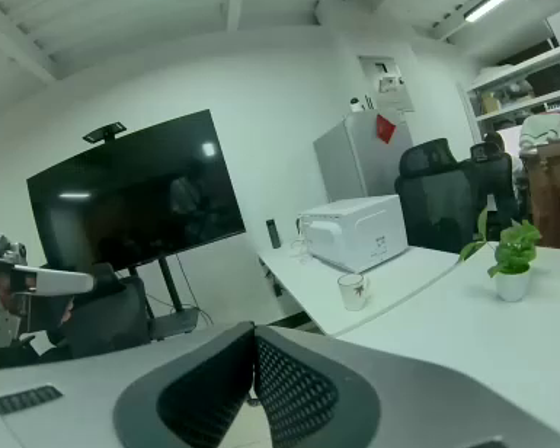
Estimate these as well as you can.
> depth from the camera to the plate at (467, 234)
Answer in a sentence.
No plate in view, so I can't say.
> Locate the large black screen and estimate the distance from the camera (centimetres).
(136, 202), 99 centimeters
